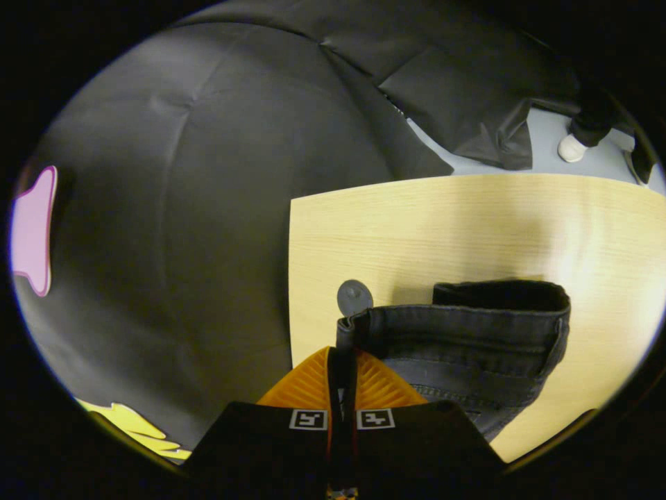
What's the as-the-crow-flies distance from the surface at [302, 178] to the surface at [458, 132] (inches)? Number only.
26.4
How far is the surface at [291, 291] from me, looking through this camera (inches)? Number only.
14.4
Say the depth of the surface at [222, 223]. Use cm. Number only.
26.5
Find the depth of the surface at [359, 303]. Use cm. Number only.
25.8
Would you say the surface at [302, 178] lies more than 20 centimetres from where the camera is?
yes
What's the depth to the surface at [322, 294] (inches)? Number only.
12.1
